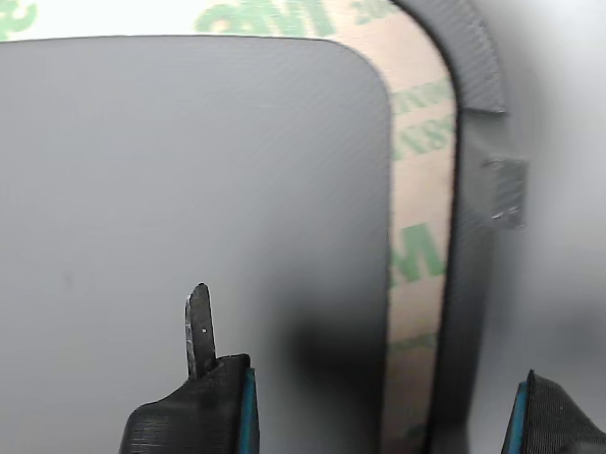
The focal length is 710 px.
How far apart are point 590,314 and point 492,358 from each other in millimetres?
34

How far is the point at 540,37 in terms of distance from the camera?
0.501 feet

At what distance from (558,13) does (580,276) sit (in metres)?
0.08

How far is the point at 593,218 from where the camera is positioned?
176mm

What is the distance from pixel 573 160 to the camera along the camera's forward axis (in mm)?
168

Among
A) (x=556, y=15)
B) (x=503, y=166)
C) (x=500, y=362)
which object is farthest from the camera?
(x=500, y=362)

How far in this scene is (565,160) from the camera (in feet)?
0.55

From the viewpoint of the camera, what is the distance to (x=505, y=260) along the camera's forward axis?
186mm

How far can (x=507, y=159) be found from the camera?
0.324 feet

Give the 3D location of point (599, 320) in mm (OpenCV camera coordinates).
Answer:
(89, 28, 192)

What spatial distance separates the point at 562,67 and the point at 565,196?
0.04 m

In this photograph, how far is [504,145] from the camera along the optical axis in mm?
102

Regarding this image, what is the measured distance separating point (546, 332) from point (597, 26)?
0.306 ft

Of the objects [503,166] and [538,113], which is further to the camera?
[538,113]

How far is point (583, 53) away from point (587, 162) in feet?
0.10

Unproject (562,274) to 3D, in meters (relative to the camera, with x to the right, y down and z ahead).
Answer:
(0.073, 0.013, 0.186)

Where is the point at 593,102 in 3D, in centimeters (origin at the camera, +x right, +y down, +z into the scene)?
(7.2, -3.2, 15.9)

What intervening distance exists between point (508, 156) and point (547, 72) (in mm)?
71

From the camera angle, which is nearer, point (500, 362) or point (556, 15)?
point (556, 15)

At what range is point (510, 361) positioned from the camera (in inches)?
8.02

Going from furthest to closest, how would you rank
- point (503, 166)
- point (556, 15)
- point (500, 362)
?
point (500, 362), point (556, 15), point (503, 166)

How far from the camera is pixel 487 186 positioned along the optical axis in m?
0.10
